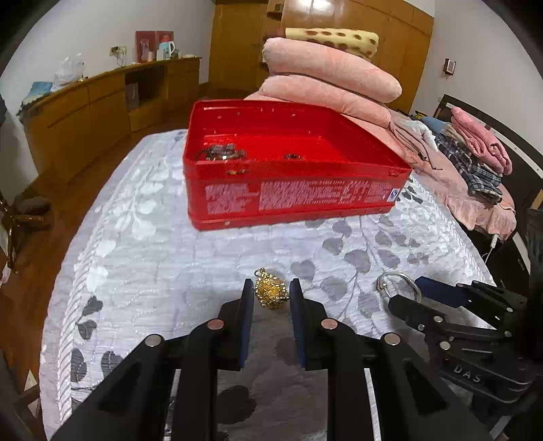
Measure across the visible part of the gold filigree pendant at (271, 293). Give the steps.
Actual span ~ 3.1 cm
Edge pixels: (259, 268), (279, 308)
Span in pixels = sqrt((279 - 259)**2 + (308 - 268)**2) = 45 px
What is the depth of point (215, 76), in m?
2.940
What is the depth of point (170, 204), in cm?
19.8
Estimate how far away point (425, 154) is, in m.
0.676
